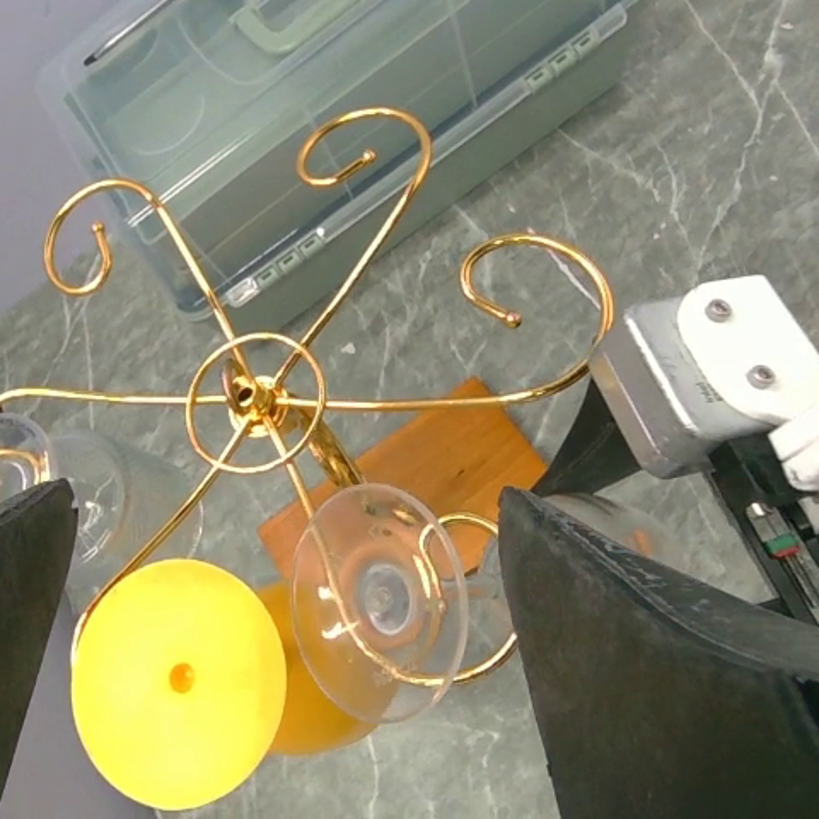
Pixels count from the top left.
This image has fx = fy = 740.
Input: How far in front of the tool tip does the gold rack at pixel (x=270, y=413) sit along the approach axis, ignoring sideways offset?
Output: About 9.6 centimetres.
Input: Sideways move to line up with the gold rack at pixel (x=270, y=413), please.
Output: I'd say 1.1 centimetres to the left.
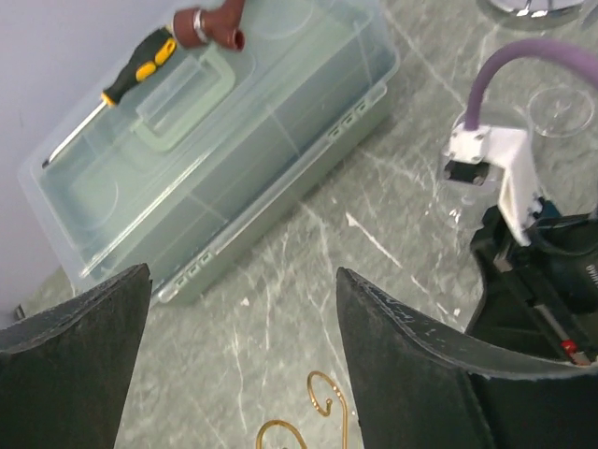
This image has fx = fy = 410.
Input: How far in front of the tool tip does the screwdriver at pixel (x=152, y=53) sit along the approach axis, ignoring sideways offset?
Output: About 31.8 centimetres.
Input: Sideways move to line up with the screwdriver at pixel (x=152, y=53), please.
Output: I'd say 10.5 centimetres to the left.
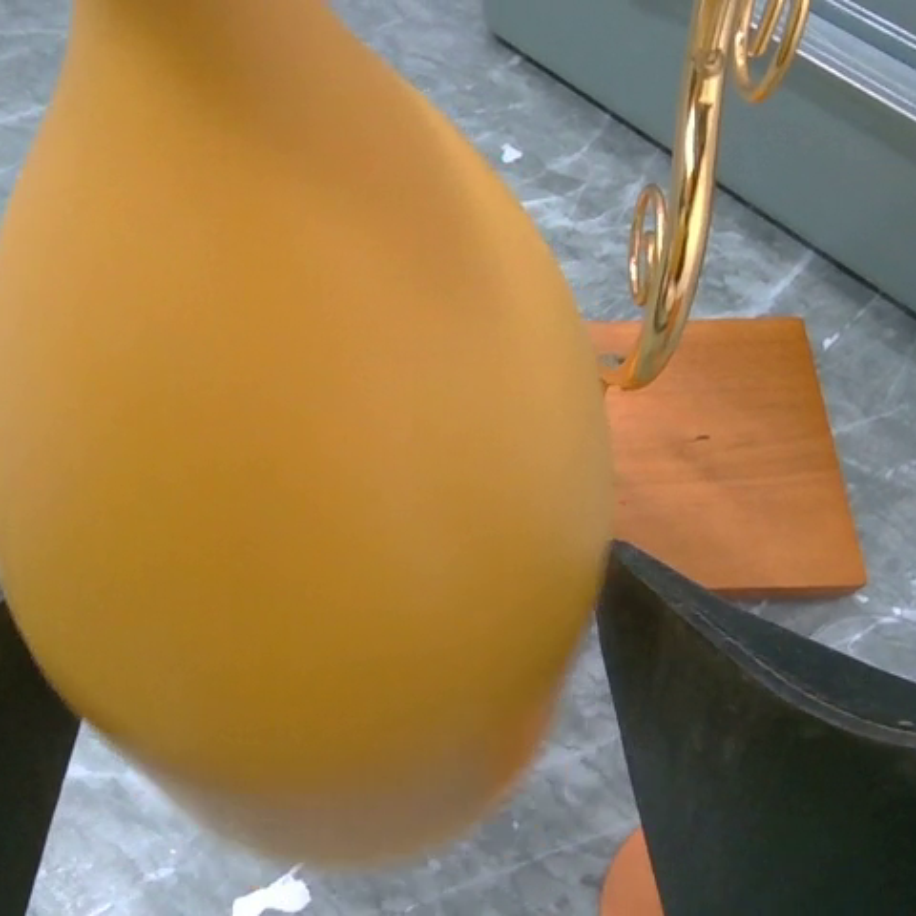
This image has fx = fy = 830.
Input: How far in front of the tool tip does the gold rack at pixel (x=728, y=42) sit along the approach axis, ignoring sideways offset?
Output: About 9.8 centimetres.
Input: Sideways move to line up with the gold rack at pixel (x=728, y=42), please.
Output: I'd say 7.9 centimetres to the right.
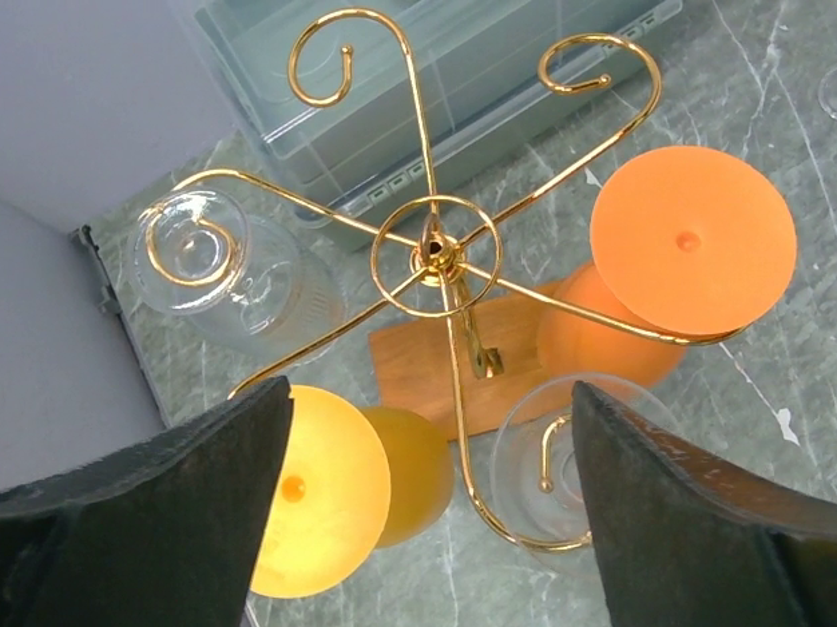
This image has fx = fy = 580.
Input: How far in front of the tool tip does the gold rack at pixel (x=439, y=266) sit along the approach axis, ignoring sideways offset?
Output: About 9.4 centimetres.
